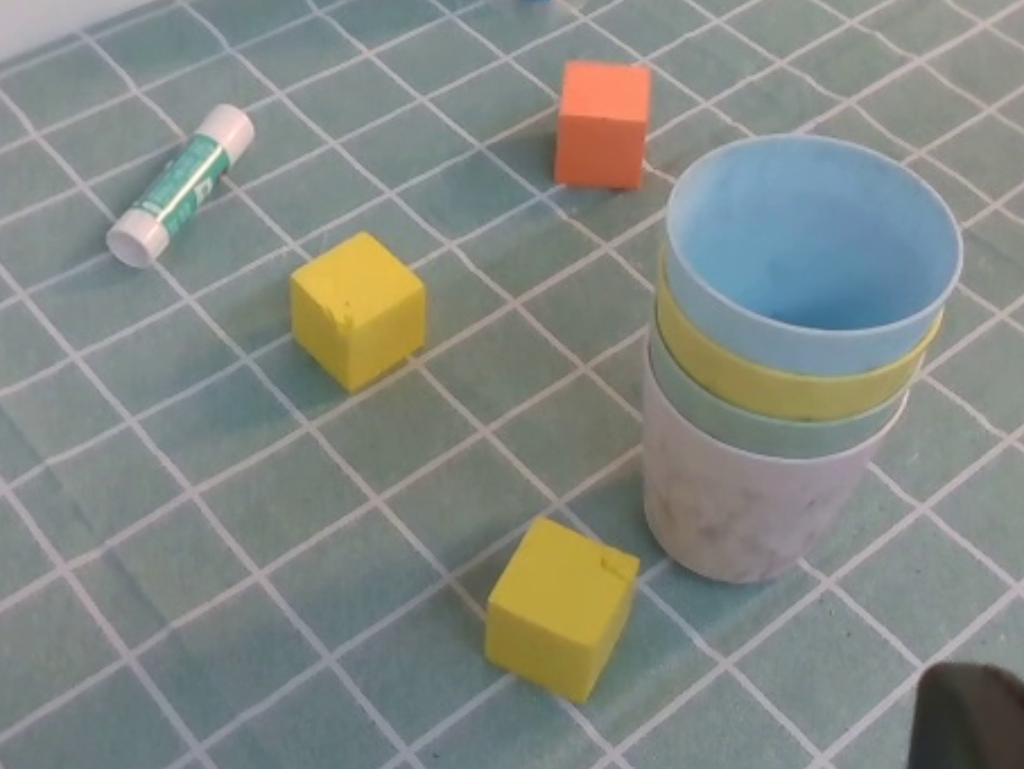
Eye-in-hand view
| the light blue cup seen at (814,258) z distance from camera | 15.4 inches |
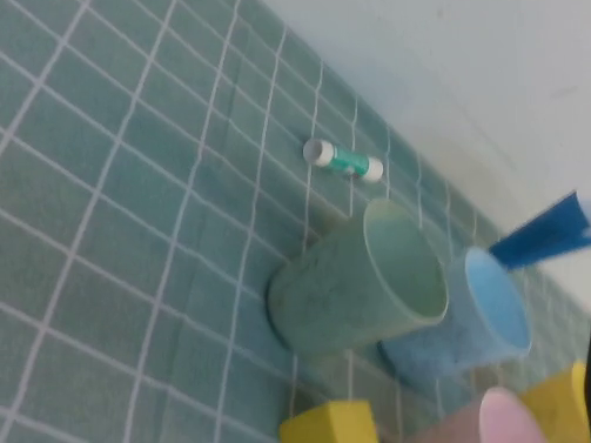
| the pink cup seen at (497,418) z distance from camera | 15.8 inches |
